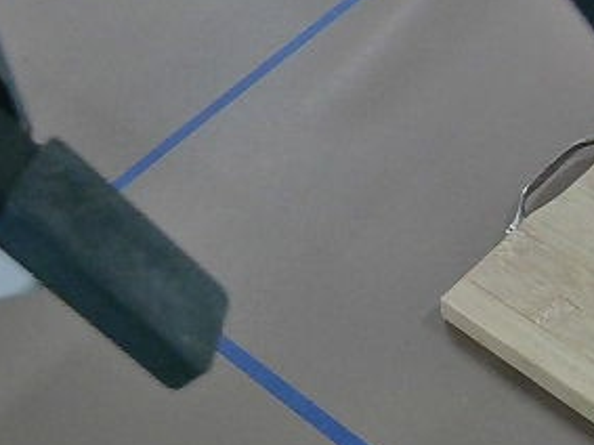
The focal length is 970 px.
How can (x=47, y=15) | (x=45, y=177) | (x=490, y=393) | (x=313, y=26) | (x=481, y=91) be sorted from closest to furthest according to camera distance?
(x=45, y=177) → (x=490, y=393) → (x=481, y=91) → (x=313, y=26) → (x=47, y=15)

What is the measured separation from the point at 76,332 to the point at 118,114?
0.615 feet

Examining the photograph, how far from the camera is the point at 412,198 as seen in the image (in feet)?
1.94

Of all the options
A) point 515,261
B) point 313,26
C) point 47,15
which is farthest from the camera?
point 47,15

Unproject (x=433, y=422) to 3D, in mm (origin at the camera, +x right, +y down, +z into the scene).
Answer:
(70, 102, 487)

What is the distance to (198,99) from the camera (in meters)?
0.69

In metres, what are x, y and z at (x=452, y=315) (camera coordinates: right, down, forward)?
(0.083, 0.050, 0.515)

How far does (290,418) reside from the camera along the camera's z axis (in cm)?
50.5

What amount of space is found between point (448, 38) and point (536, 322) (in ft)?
0.85

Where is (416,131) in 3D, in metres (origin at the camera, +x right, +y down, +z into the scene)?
(0.077, -0.059, 0.629)

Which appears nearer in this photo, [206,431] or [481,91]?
[206,431]

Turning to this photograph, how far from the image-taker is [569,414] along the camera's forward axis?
0.47 metres

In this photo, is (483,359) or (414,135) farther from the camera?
(414,135)

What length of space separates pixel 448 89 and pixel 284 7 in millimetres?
161

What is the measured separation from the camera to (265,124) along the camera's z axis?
0.66 meters

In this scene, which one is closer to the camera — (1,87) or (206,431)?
(1,87)

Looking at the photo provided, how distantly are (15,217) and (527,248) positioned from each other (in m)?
0.38

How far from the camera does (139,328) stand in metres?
0.21

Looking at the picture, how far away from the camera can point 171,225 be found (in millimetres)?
615

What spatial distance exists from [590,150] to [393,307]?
0.534ft

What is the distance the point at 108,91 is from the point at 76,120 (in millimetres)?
33

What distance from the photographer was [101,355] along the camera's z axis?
0.56m

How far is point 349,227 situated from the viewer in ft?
1.92
